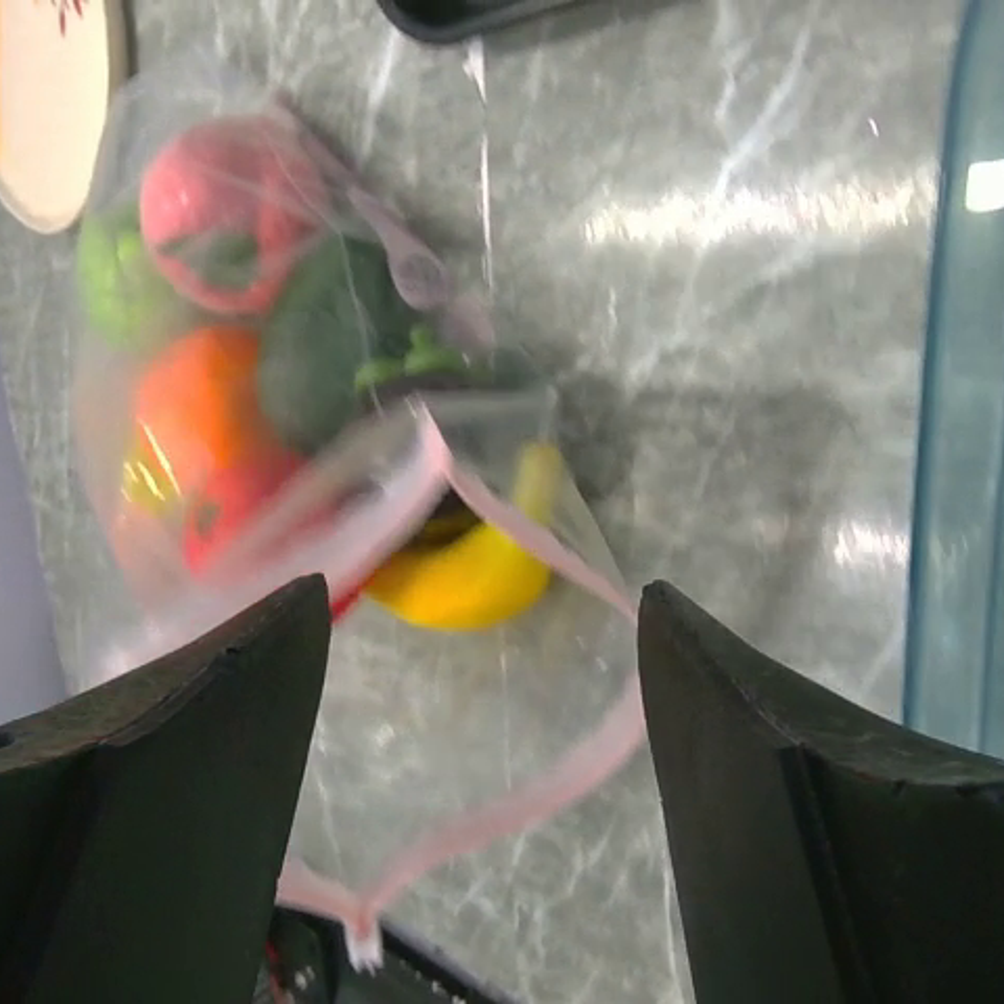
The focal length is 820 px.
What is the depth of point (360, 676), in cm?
41.6
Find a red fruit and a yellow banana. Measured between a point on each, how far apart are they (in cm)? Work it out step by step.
Red fruit: pixel (233, 197), depth ≈ 30.7 cm
Yellow banana: pixel (471, 584), depth ≈ 28.8 cm
Gap across the image ≈ 16.9 cm
Depth gap = 30.7 - 28.8 = 1.9 cm
Distance = sqrt(gap across the image^2 + depth gap^2) = sqrt(16.9^2 + 1.9^2) = 17.0 cm
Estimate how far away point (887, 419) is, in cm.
22.5
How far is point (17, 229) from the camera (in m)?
0.552
